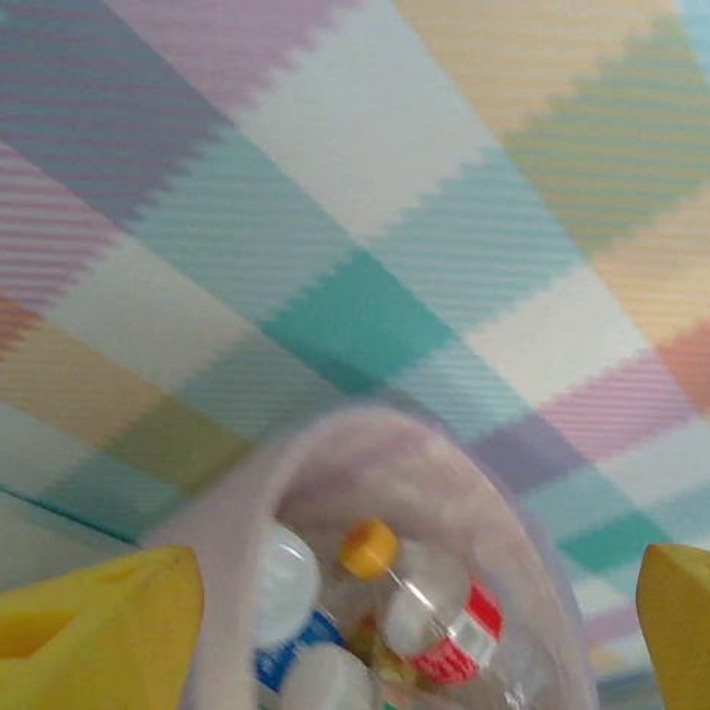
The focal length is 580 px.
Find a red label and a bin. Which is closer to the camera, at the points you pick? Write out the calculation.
Red label: at (457, 657), depth: about 31.1 cm
Bin: at (372, 459), depth: about 38.5 cm
Comparison: 31.1 < 38.5
Answer: red label
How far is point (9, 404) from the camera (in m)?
0.38
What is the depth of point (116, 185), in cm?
28.1
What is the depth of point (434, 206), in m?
0.30
